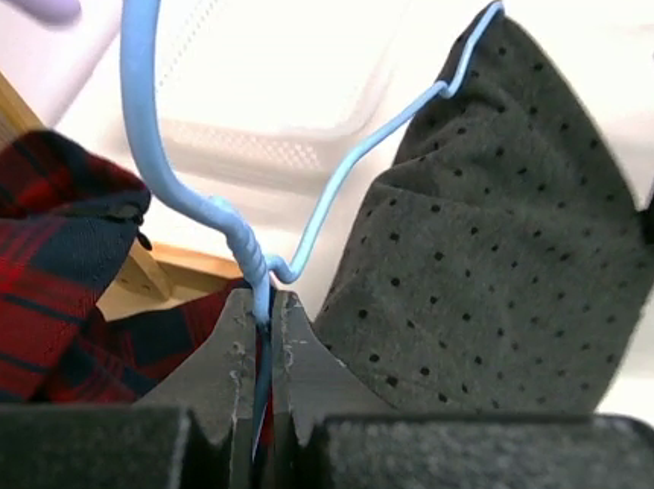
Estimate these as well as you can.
<question>From where the camera is, is the surface at (650, 59) the more distant one compared to the surface at (257, 15)? Return a boolean.</question>
<answer>False</answer>
<question>Find the distance between the surface at (31, 290) and the camera.</question>
<answer>18.4 cm.</answer>
<question>Which of the surface at (419, 78) or the surface at (612, 196) is the shorter distance from the camera?</question>
<answer>The surface at (612, 196).</answer>
<question>How far apart are the surface at (612, 196) and the surface at (257, 15) in real space, point to point?</question>
<answer>48.1 cm.</answer>
<question>Estimate, in the real 3D scene, the distance from the surface at (31, 290) to the surface at (650, 59).</question>
<answer>56.7 cm.</answer>
<question>which one is more distant the surface at (645, 173) or the surface at (43, 166)</question>
<answer>The surface at (645, 173).</answer>
